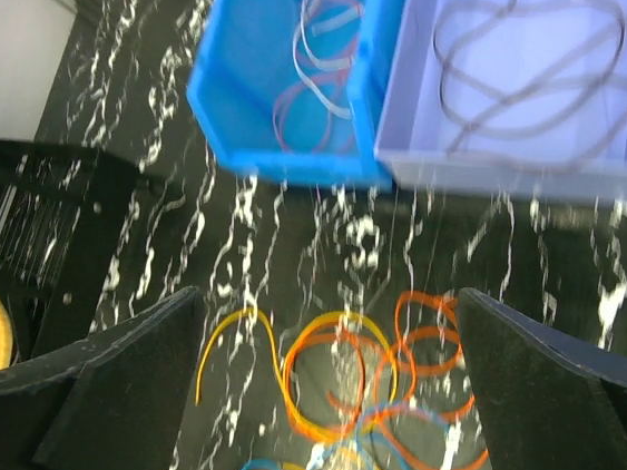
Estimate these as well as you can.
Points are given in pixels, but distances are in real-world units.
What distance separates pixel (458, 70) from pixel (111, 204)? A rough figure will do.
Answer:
About 37 centimetres.
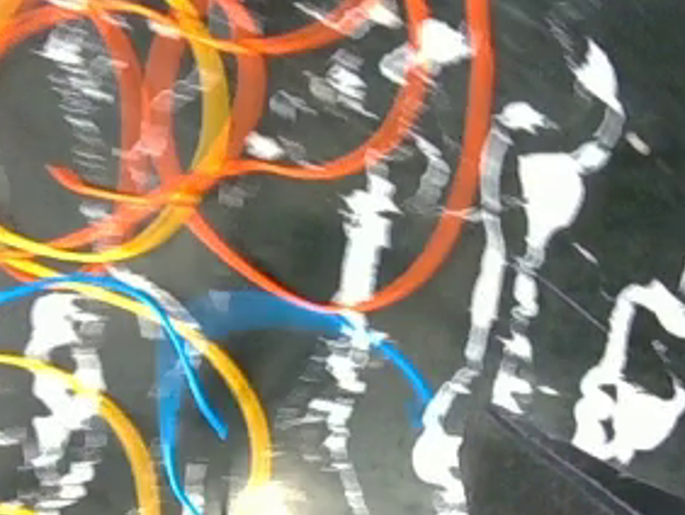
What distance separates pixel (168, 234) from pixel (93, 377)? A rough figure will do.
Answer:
About 5 centimetres.
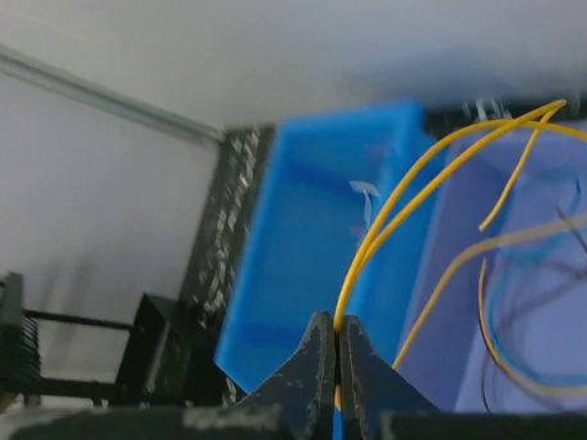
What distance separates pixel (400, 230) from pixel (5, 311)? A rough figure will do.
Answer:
About 42 centimetres.
